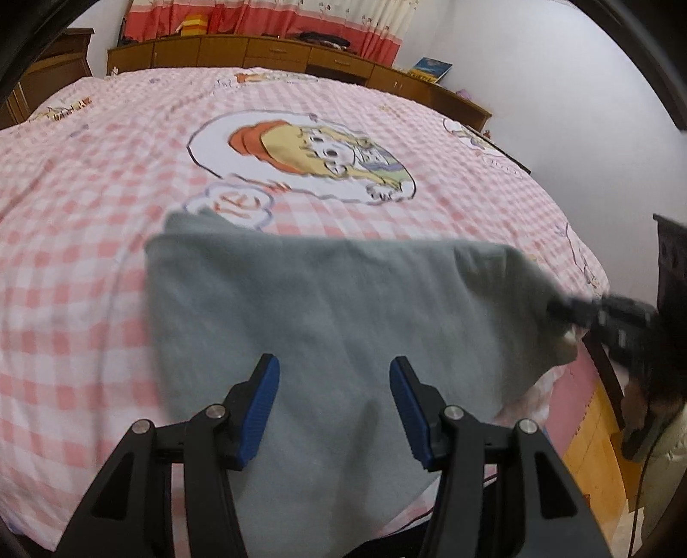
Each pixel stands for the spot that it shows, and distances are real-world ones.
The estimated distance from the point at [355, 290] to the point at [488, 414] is 139 mm.
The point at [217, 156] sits 257 mm from the camera.
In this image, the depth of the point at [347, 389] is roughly 138 mm.
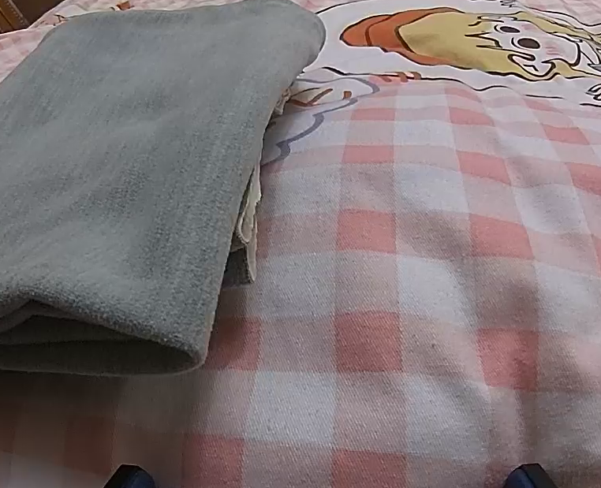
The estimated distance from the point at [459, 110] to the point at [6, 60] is 564 mm.
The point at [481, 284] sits 116 mm from the camera.
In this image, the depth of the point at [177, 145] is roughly 121 mm.
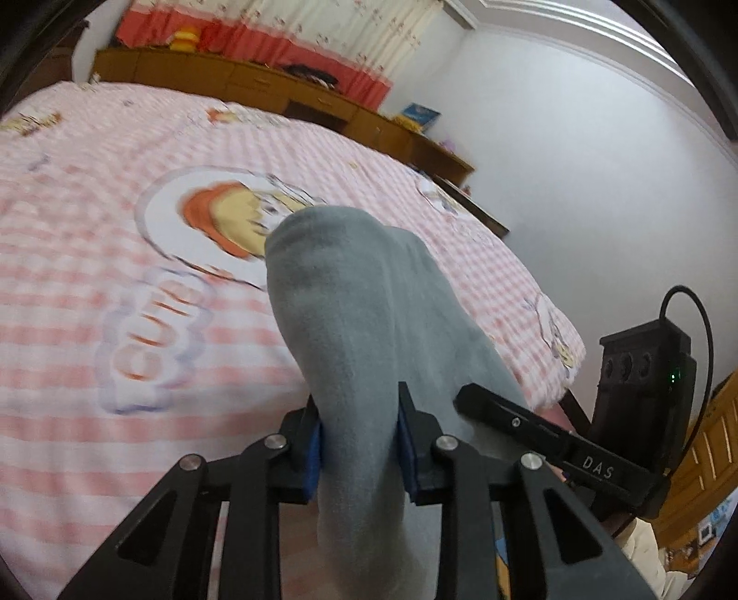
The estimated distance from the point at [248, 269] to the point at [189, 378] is 146 mm.
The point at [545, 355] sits 489 mm from the camera.
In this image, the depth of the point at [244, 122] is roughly 602 mm.
